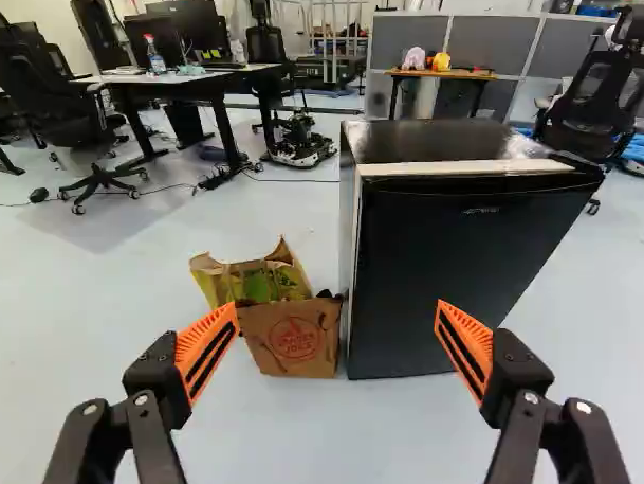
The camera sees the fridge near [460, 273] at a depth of twenty-three inches.
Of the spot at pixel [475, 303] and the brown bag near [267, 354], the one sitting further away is the brown bag near [267, 354].
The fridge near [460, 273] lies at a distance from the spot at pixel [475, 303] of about six inches.
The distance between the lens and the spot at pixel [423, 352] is thirty-two inches.
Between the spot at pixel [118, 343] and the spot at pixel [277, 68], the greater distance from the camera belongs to the spot at pixel [277, 68].
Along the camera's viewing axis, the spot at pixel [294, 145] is ninety-eight inches out.
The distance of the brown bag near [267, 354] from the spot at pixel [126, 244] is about fifty-three inches.
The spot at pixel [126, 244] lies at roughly sixty-five inches from the camera.
